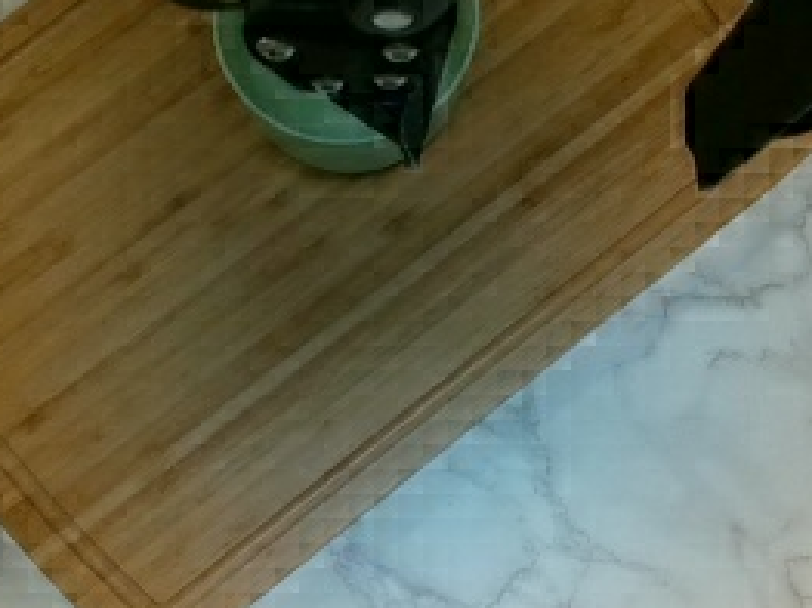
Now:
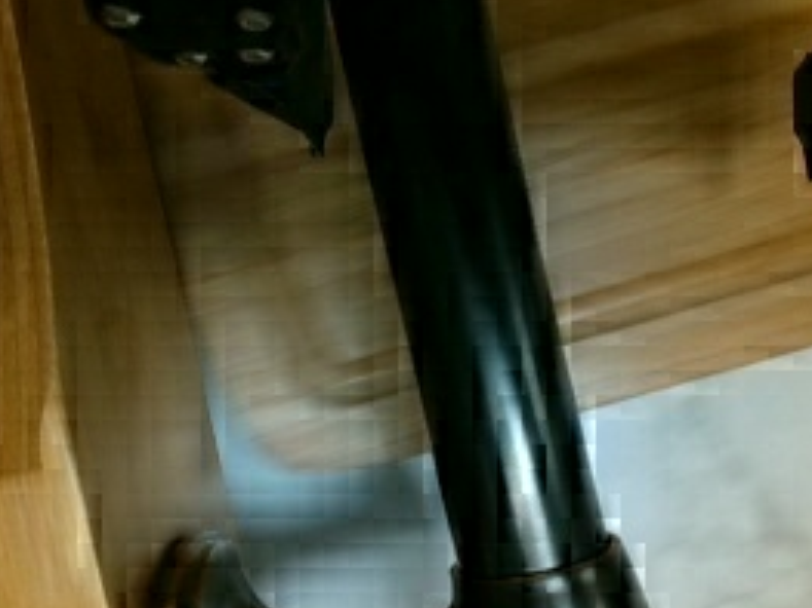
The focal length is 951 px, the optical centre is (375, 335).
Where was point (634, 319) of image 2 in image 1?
[317, 495]
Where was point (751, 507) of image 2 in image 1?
[420, 556]
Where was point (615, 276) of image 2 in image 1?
[300, 480]
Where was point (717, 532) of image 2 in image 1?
[409, 575]
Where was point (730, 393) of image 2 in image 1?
[386, 506]
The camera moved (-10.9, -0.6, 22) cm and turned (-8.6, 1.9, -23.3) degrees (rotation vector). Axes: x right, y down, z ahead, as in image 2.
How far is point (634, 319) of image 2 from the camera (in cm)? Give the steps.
Match in image 1: (317, 495)
Lens distortion: small
With the camera's turn undone = (317, 495) rotated by (8.6, -1.9, 23.3) degrees = (257, 313)
Shift in x = 257 - 634 = -377 px
Pixels from centre = 257 - 375 = -118 px
Depth = (focal length * move right - pixels from centre * move ahead) / shift = (951 * (-10.9) - (-118) * 22) / (-377) = (-10365.9 - (-2596)) / (-377) = -7769.9 / (-377) = 20.6 cm
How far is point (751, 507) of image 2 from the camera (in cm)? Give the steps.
Match in image 1: (420, 556)
Lens distortion: small
With the camera's turn undone = (420, 556) rotated by (8.6, -1.9, 23.3) degrees = (328, 407)
Shift in x = 328 - 751 = -423 px
Pixels from centre = 328 - 375 = -47 px
Depth = (focal length * move right - pixels from centre * move ahead) / shift = (951 * (-10.9) - (-47) * 22) / (-423) = (-10365.9 - (-1034)) / (-423) = -9331.9 / (-423) = 22.1 cm
